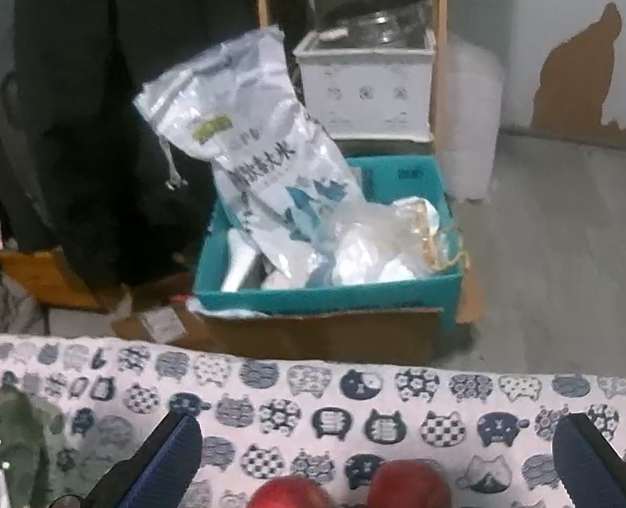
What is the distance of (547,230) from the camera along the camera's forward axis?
3.442 feet

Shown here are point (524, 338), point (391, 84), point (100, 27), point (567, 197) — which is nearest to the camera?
point (100, 27)

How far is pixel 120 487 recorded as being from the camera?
73 mm

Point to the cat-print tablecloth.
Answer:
(467,405)

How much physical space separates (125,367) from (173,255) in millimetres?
548

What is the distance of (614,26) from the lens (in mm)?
1048

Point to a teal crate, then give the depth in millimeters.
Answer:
[328, 280], 558 millimeters

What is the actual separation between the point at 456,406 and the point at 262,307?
28.2 cm

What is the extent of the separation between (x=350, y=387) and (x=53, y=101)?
0.542 meters

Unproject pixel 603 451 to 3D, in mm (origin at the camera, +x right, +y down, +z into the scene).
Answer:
(62, 43, 70)

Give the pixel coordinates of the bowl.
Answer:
(4, 450)

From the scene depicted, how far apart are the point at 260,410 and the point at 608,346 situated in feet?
2.571

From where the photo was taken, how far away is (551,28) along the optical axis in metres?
1.138

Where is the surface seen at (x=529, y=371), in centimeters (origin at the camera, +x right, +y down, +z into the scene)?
(42.9, 23.1, 75.6)

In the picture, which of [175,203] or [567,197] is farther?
[567,197]

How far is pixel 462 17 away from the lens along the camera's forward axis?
32.24 inches

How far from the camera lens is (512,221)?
1.089 metres

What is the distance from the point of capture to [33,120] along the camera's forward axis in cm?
50.5

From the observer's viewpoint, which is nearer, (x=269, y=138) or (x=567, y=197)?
(x=269, y=138)

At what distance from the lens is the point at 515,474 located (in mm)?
310
